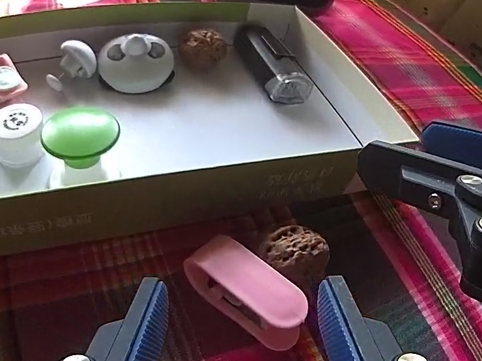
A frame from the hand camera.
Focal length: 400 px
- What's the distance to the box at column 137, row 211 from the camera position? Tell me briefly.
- It's roughly 15.0 centimeters from the lens.
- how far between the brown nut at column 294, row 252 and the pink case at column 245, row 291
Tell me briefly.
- About 2.3 centimeters.
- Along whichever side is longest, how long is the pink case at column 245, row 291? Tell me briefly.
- 4.6 centimeters, roughly.
